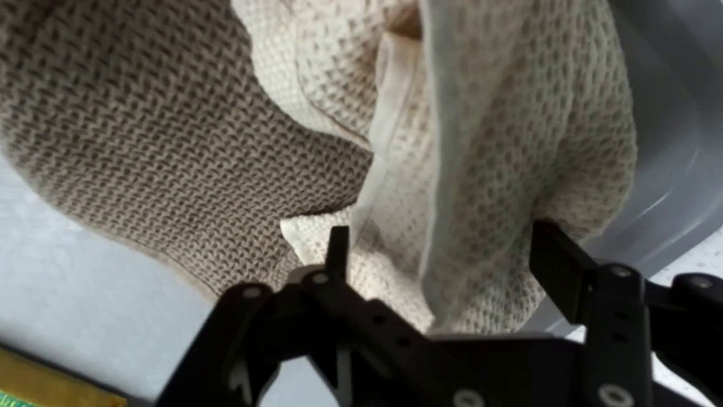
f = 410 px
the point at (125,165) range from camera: 6 in.
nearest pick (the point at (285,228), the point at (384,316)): The point at (384,316).
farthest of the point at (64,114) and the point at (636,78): The point at (636,78).
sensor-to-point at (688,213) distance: 7 in.
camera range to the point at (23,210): 8 in.
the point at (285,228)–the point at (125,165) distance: 3 in.
